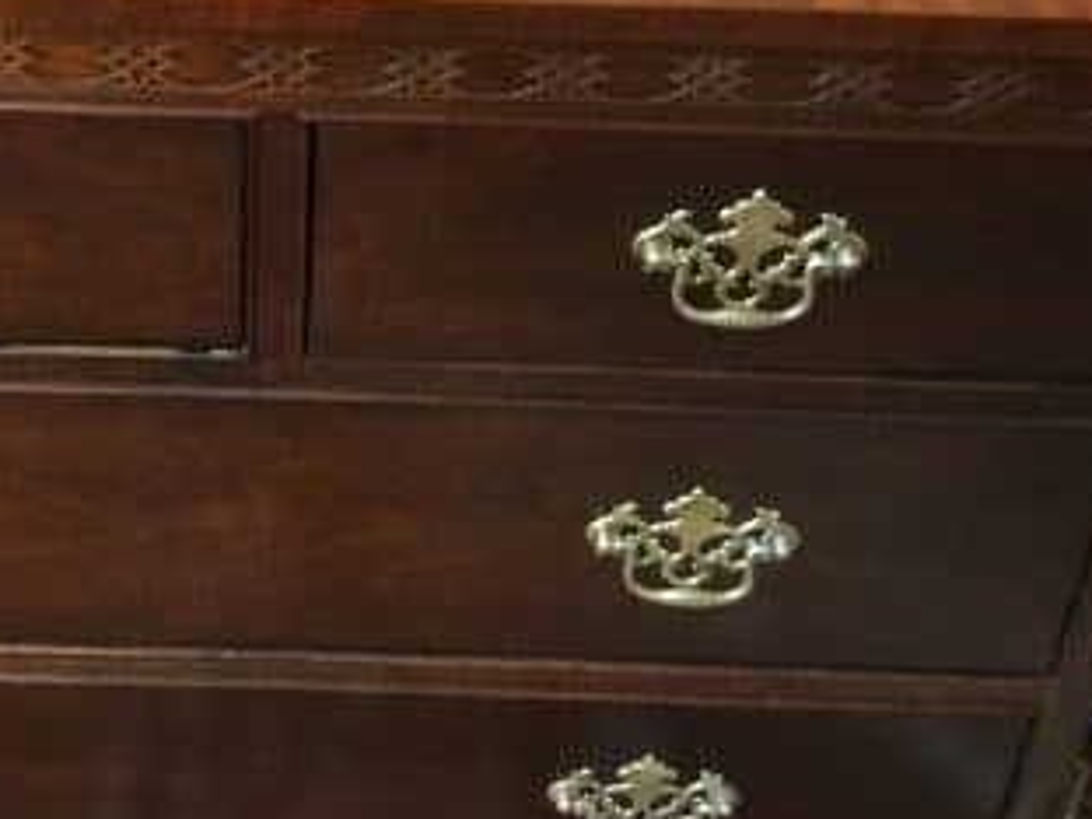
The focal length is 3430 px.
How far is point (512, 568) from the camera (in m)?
1.738
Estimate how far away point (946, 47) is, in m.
1.558
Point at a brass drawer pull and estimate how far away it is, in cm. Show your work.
Pixel: (750, 264)
Edges: (642, 267), (866, 257)
Apparent size = sqrt((866 - 642)^2 + (267 - 257)^2) = 224 px
True size ≈ 10.6 cm
Depth = focal length * true size / apparent size = 3430 * 10.6 / 224 = 162.3 cm
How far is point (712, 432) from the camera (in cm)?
169.2
